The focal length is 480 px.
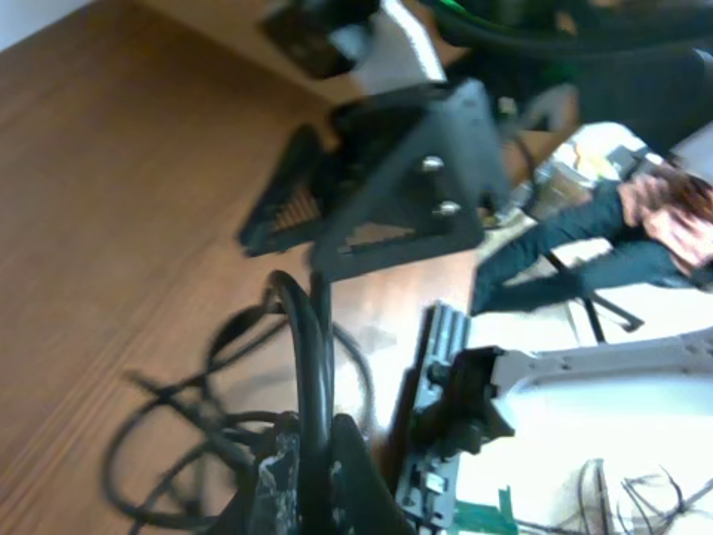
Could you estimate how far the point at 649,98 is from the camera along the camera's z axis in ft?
0.758

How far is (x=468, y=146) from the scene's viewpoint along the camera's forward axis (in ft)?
0.662

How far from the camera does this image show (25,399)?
44.8 centimetres

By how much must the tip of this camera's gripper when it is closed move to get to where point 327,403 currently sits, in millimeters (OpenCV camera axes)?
(2, -8, -5)

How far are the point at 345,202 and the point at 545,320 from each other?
2.117 m

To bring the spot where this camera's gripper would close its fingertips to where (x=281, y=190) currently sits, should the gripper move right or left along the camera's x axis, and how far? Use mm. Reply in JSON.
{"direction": "left", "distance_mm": 32}

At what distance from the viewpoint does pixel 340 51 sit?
215mm

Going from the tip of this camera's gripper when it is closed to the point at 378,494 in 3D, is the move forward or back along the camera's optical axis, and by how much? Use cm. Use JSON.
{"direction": "back", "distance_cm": 3.1}

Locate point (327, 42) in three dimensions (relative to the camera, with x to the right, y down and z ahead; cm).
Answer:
(-1.3, -10.0, 21.4)

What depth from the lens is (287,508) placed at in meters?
0.060

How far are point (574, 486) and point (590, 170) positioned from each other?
143.8 centimetres

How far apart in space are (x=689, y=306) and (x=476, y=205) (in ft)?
7.889

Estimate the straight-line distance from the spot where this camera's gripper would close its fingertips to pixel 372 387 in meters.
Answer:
0.533

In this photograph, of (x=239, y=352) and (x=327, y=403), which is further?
(x=239, y=352)

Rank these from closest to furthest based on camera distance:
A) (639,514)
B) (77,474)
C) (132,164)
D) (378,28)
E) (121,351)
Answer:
1. (378,28)
2. (77,474)
3. (121,351)
4. (132,164)
5. (639,514)

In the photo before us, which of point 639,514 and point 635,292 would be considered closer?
point 639,514

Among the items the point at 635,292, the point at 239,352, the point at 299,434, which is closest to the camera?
the point at 299,434

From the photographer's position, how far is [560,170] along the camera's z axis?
227.7 cm

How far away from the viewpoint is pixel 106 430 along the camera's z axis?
463mm

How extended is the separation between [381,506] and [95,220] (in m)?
0.628

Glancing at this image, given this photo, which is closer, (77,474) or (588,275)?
(77,474)

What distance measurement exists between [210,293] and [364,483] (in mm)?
560

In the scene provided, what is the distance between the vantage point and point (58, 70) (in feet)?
2.310

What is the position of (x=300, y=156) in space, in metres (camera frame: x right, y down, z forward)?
(-0.030, -0.059, 0.256)

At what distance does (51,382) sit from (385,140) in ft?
1.477

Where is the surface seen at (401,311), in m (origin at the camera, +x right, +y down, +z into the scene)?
(0.064, 0.063, 0.705)

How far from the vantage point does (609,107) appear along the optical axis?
239 millimetres
